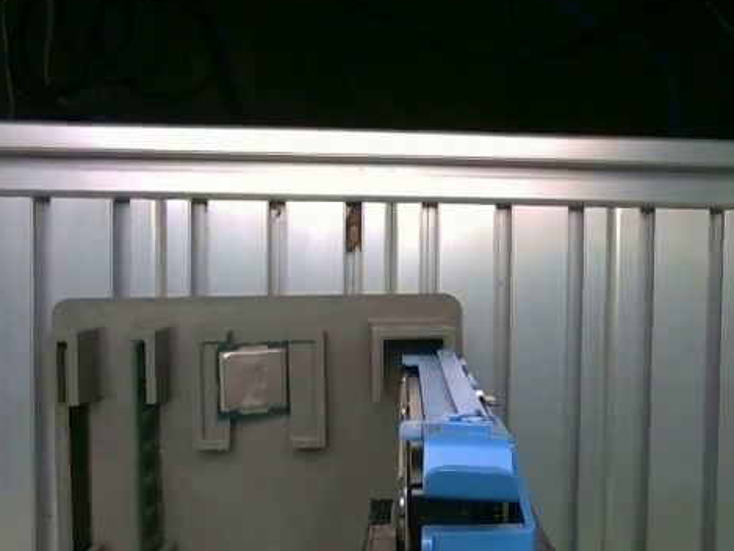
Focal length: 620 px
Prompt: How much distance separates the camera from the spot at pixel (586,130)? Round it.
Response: Around 116cm

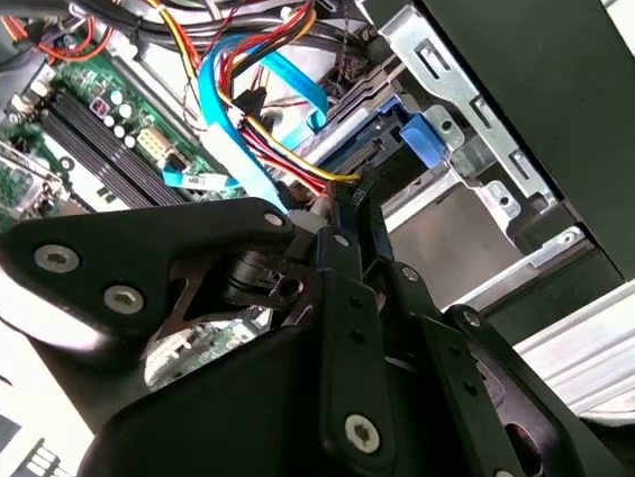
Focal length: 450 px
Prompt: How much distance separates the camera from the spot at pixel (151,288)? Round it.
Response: Around 7cm

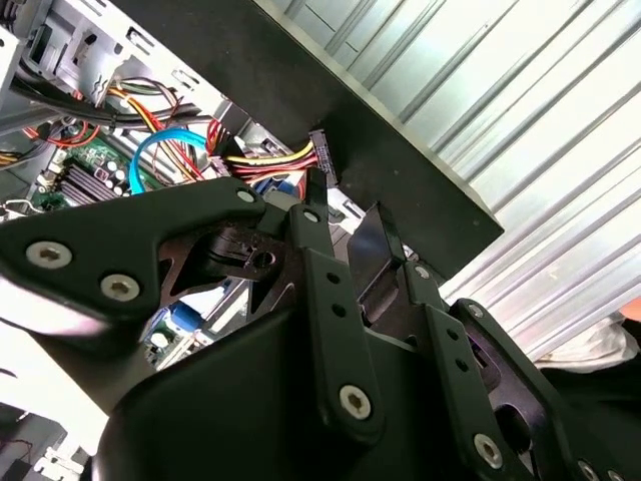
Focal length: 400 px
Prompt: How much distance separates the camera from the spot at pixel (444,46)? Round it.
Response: Around 30cm

